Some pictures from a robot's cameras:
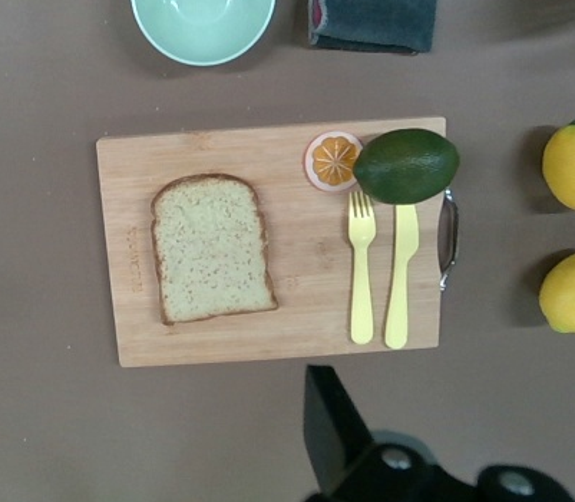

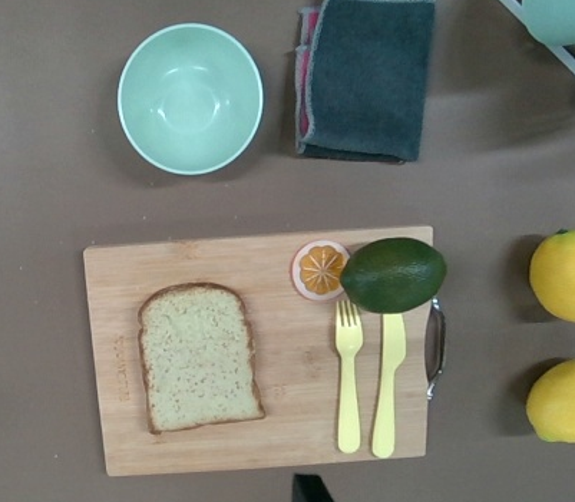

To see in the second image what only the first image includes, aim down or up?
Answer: down
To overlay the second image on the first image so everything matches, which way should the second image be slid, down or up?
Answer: up
